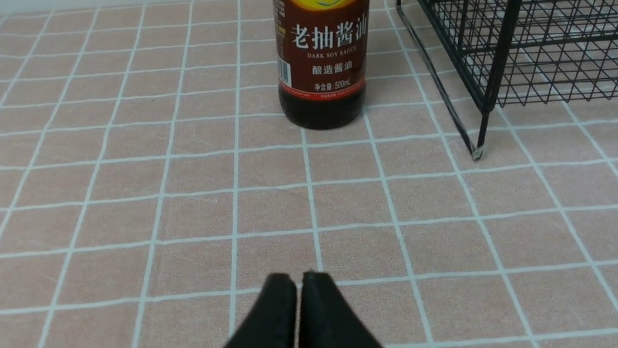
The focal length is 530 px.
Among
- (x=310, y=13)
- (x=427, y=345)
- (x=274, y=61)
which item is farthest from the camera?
(x=274, y=61)

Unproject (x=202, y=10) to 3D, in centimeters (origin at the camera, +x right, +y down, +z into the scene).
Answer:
(-11.2, -17.3, 55.9)

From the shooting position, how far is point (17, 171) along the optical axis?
371 millimetres

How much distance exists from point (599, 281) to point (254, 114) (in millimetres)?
259

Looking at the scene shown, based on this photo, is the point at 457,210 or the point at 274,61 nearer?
the point at 457,210

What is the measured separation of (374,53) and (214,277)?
0.896 ft

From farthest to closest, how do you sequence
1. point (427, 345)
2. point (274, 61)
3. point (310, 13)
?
point (274, 61), point (310, 13), point (427, 345)

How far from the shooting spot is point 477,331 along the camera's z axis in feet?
0.910

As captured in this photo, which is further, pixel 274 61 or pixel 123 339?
pixel 274 61

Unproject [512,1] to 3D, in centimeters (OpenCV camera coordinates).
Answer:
(10.9, -9.2, 29.1)

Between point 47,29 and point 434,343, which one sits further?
point 47,29

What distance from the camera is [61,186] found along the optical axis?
361 mm

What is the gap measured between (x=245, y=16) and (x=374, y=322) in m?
0.370

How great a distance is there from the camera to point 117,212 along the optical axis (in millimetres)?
341

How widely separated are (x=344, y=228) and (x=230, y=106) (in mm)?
158

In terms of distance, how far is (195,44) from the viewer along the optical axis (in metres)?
0.506

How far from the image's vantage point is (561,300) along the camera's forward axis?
291mm

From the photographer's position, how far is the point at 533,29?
49.6cm

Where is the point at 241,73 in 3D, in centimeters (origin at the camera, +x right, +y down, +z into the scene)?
(-6.0, -8.8, 46.5)

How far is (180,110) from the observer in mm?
425

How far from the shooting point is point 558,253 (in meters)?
0.315

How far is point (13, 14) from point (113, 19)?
4.48 inches

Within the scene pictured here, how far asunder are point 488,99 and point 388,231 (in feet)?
0.343
